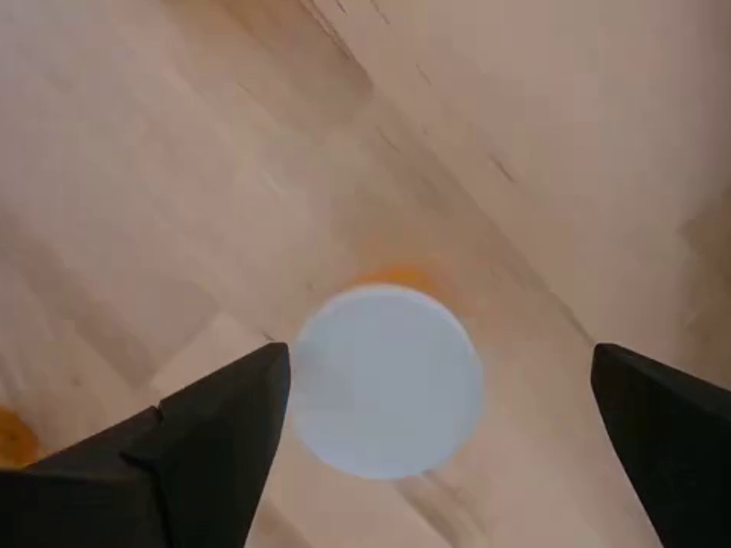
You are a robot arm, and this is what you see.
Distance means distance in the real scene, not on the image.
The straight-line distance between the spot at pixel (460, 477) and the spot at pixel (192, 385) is 13.0 cm.
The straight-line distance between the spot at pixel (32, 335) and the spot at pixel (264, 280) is 8.9 cm.
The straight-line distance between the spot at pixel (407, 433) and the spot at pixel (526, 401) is 8.2 cm.
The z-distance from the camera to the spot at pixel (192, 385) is 8.3 cm.
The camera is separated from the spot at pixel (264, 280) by 17.7 cm.
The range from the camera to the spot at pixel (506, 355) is 17.3 cm.
